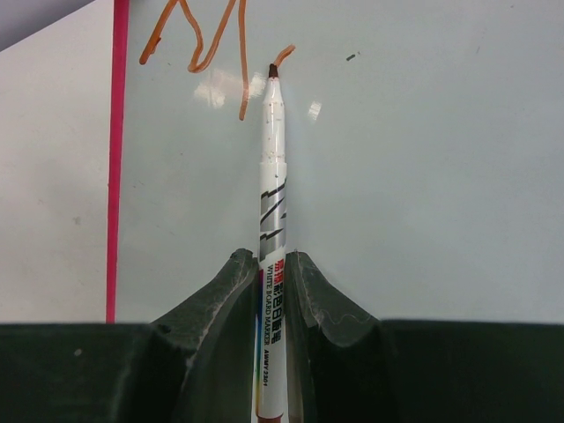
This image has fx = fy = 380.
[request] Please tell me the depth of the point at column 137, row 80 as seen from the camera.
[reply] 14.9 centimeters
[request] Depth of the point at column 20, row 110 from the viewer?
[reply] 38.4 centimeters
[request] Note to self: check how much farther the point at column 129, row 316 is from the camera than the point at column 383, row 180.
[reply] 10.2 centimeters
